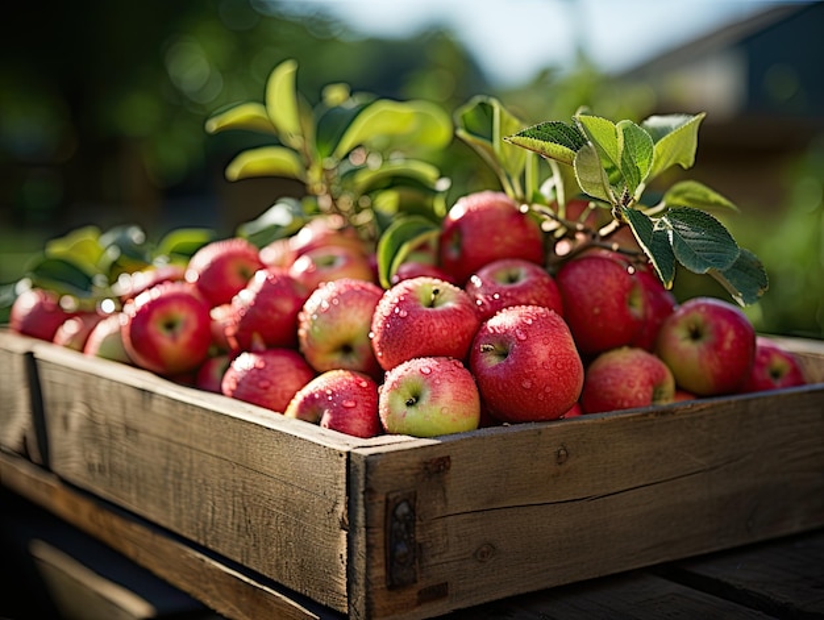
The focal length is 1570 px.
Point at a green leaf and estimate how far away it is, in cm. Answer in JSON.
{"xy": [396, 128], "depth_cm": 128.8}
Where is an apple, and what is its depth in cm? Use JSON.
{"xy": [527, 365], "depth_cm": 94.6}
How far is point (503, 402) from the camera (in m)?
0.957
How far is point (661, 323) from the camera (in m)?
1.114
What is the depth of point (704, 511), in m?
1.021
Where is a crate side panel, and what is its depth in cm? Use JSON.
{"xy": [202, 471], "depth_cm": 100.0}
